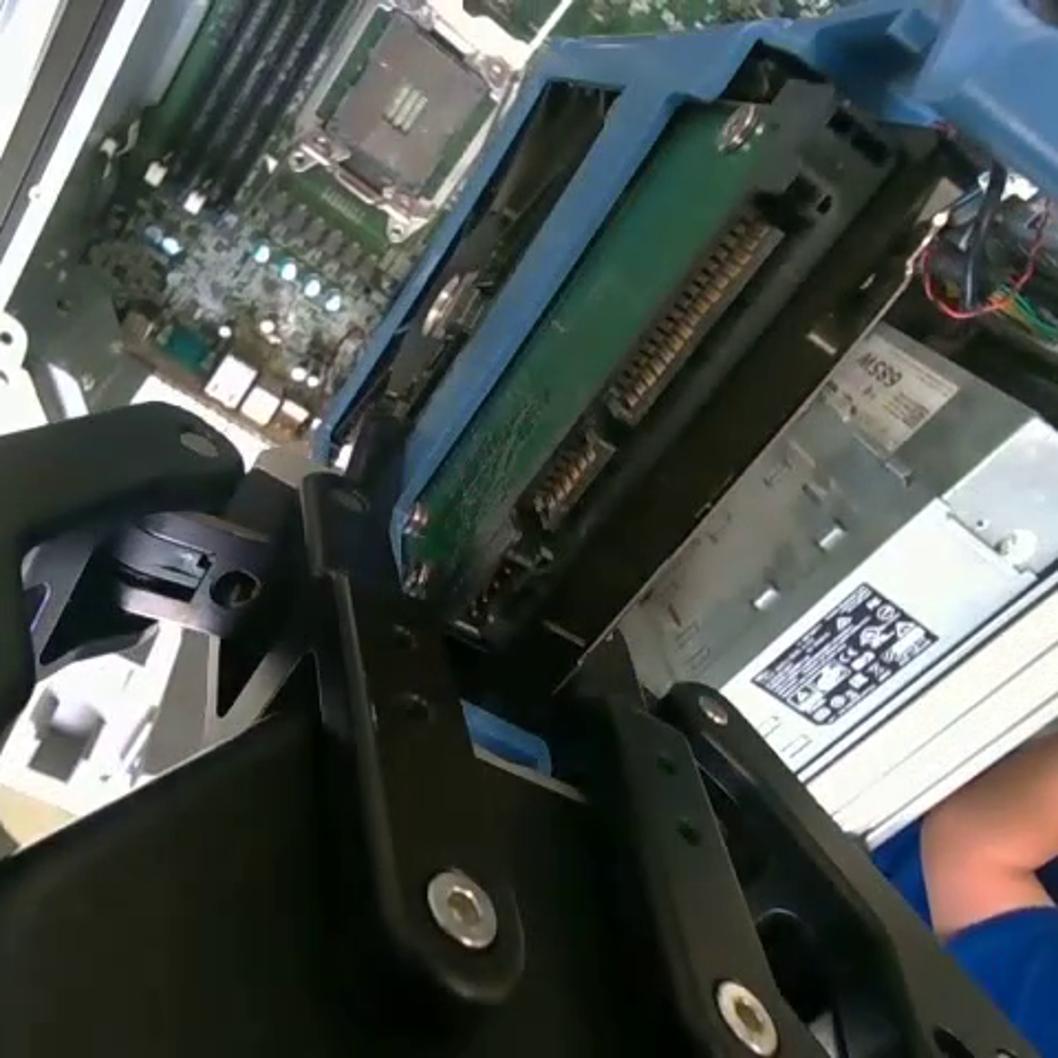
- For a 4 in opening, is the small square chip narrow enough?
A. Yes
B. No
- A. Yes
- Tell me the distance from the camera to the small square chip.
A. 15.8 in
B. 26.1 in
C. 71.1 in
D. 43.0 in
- A. 15.8 in
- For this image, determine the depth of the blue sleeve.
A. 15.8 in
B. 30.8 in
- B. 30.8 in
